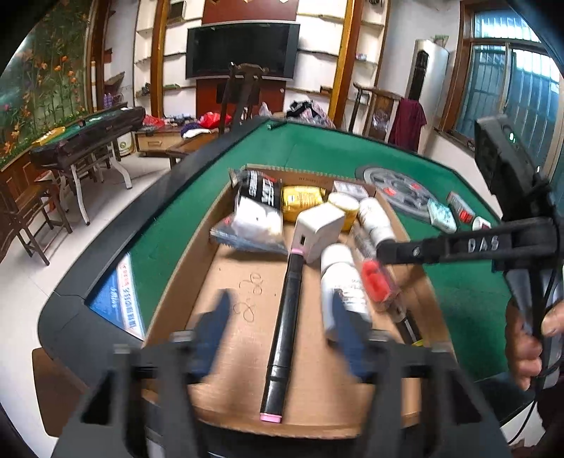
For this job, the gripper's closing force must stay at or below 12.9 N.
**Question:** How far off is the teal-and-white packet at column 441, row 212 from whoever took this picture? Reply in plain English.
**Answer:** The teal-and-white packet at column 441, row 212 sits 320 mm from the camera.

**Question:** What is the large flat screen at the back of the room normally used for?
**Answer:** Watching programmes or videos

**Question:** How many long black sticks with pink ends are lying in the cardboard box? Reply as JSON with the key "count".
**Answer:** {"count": 1}

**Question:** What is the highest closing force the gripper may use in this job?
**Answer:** The gripper may use a closing force of at most 12.9 N.

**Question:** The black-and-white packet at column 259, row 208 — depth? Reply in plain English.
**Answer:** From where the picture was taken, the black-and-white packet at column 259, row 208 is about 205 mm away.

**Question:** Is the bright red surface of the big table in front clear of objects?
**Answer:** No, the surface is green and has objects on it.

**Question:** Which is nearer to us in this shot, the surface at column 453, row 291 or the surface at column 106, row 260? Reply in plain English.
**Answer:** Between the surface at column 453, row 291 and the surface at column 106, row 260, the one more in the foreground is the surface at column 106, row 260.

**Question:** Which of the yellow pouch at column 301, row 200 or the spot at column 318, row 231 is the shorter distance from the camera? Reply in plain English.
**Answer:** Comparing how far the yellow pouch at column 301, row 200 and the spot at column 318, row 231 are from the camera, the nearer is the spot at column 318, row 231.

